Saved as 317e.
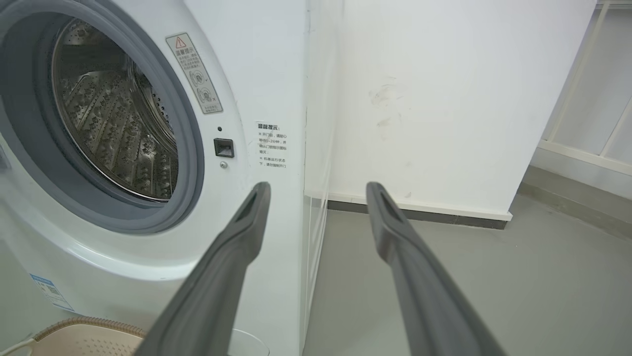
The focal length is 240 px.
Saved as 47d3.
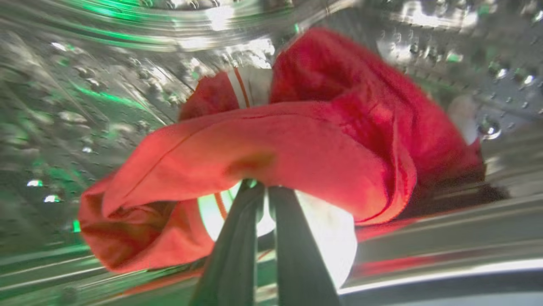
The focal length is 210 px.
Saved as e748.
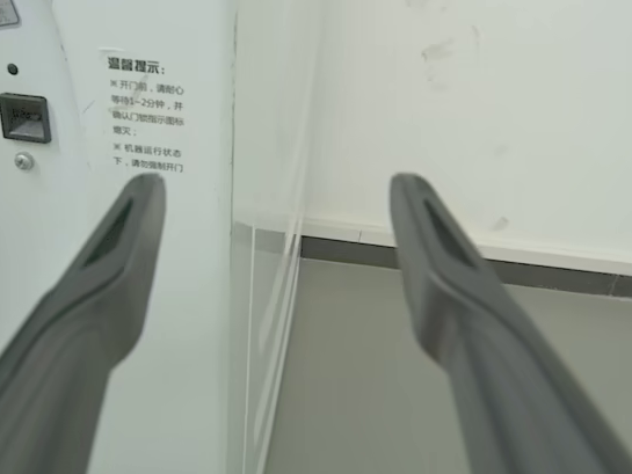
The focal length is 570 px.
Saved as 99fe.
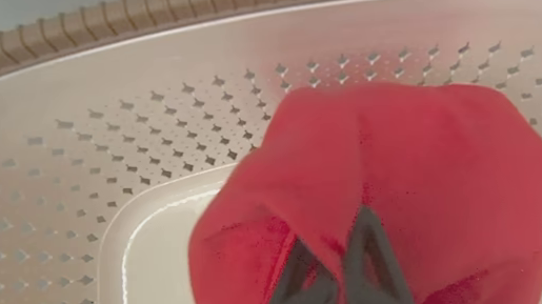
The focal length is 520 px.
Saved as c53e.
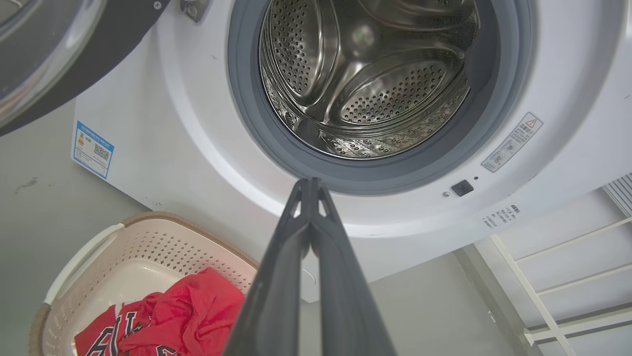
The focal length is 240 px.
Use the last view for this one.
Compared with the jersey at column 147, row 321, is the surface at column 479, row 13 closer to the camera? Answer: yes
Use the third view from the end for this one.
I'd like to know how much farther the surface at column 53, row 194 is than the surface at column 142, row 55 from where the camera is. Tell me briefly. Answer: Roughly 6 centimetres.
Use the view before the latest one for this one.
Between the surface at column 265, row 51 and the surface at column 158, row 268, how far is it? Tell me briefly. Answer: Estimated: 17 centimetres.
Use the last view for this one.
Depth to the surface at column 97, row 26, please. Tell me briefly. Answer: Somewhere near 20 centimetres.
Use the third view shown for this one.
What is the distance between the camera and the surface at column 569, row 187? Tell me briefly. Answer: It's 90 centimetres away.
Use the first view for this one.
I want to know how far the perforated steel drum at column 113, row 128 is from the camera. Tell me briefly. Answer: Maybe 62 centimetres.
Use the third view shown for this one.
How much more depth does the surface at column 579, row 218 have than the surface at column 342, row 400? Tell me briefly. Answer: My estimate is 15 centimetres.
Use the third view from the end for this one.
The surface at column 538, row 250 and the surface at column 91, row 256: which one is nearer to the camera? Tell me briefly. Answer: The surface at column 91, row 256 is nearer.
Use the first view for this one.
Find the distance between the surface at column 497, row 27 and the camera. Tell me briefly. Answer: It's roughly 68 centimetres from the lens.
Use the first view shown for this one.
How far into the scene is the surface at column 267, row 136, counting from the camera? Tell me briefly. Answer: The camera is 25 centimetres from the surface at column 267, row 136.
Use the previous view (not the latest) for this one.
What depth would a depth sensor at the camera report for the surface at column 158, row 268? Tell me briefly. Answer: Around 32 centimetres.
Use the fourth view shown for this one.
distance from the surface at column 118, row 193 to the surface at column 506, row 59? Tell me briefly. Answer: roughly 20 centimetres
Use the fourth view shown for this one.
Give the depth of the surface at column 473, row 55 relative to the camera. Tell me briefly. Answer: Maybe 21 centimetres.
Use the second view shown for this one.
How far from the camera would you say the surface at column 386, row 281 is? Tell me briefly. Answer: Around 10 centimetres.
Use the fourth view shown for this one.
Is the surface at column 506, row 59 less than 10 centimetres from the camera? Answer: no
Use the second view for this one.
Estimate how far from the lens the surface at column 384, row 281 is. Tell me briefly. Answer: Depth: 10 centimetres.
